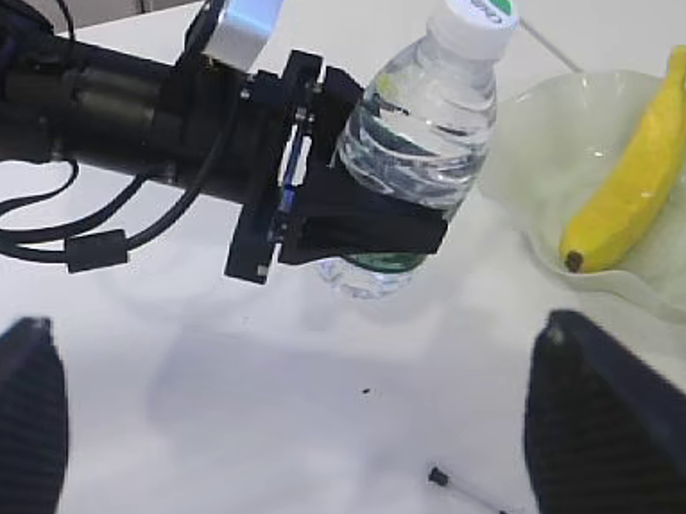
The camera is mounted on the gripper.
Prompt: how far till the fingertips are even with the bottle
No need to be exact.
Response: 231mm.

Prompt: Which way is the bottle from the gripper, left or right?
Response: Right.

